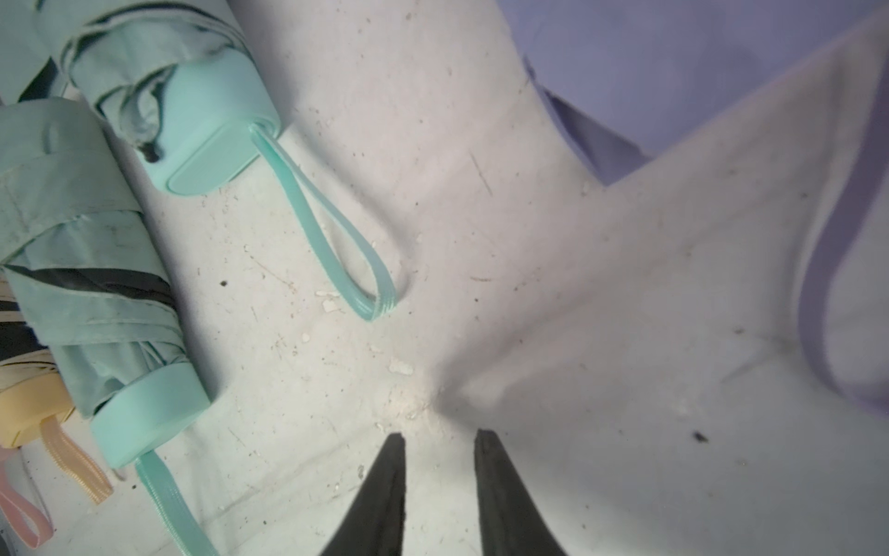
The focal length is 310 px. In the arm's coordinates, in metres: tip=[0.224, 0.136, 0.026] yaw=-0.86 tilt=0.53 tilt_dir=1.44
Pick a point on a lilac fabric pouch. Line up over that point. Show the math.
Lilac fabric pouch: at (637, 68)
Spot straight below the gripper: (455, 428)
Error right in the image: about 0.044 m
Error up in the image: about 0.088 m
Image right, in the arm's axes = (cos(yaw), sin(yaw)) = (cos(-0.86), sin(-0.86)) = (0.652, -0.758)
Image up, in the arm's axes = (-sin(yaw), cos(yaw)) = (0.758, 0.652)
Move = error right * image right + error up * image up = 0.044 * (0.652, -0.758) + 0.088 * (0.758, 0.652) = (0.095, 0.024) m
Goal = tip + move = (0.224, 0.136) + (0.095, 0.024) = (0.319, 0.160) m
Length of the move = sqrt(0.095^2 + 0.024^2) = 0.098 m
Lined up to begin with (within 0.02 m)? 0.098 >= 0.02, so no
